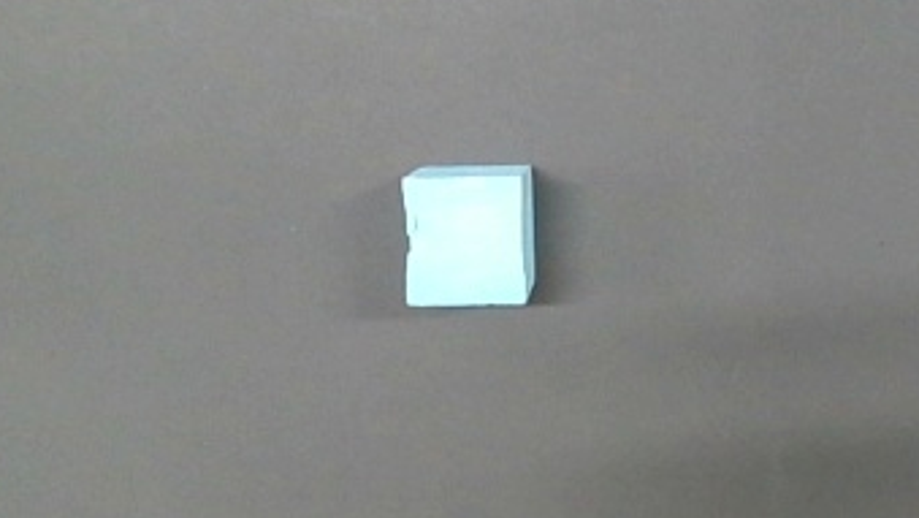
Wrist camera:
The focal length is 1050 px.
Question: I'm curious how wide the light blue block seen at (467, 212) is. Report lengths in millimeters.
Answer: about 61 millimeters

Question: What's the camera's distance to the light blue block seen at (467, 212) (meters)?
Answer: about 0.505 meters

